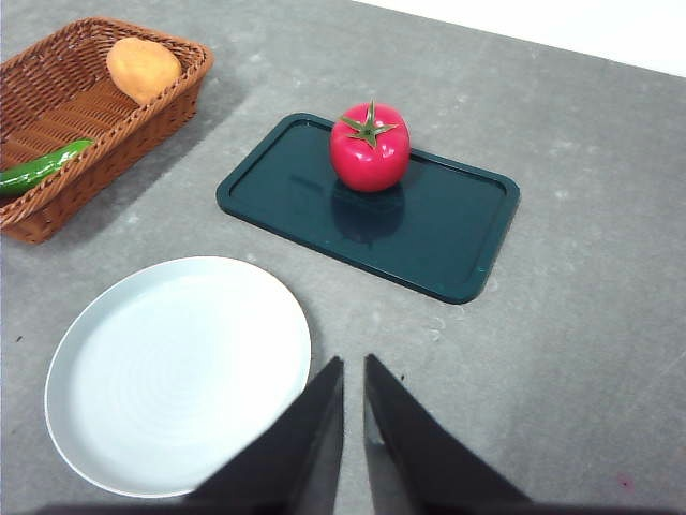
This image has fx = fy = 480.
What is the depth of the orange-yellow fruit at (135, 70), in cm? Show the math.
Real size ≈ 6.4 cm
Opposite edges: (118, 87), (161, 45)
Size in pixels = sqrt((161 - 118)^2 + (87 - 45)^2) = 60 px
Distance = focal length * real size / size in pixels = 480 * 6.4 / 60 = 51.2 cm
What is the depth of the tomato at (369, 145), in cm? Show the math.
Real size ≈ 8.1 cm
Opposite edges: (359, 104), (380, 190)
Size in pixels = sqrt((380 - 359)^2 + (190 - 104)^2) = 89 px
Distance = focal length * real size / size in pixels = 480 * 8.1 / 89 = 43.7 cm
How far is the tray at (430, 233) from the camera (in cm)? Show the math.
Real size ≈ 26.9 cm
Opposite edges: (250, 152), (499, 248)
Size in pixels = sqrt((499 - 250)^2 + (248 - 152)^2) = 267 px
Distance = focal length * real size / size in pixels = 480 * 26.9 / 267 = 48.4 cm
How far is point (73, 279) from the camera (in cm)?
41.7
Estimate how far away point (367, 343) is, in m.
0.38
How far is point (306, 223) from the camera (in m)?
0.45
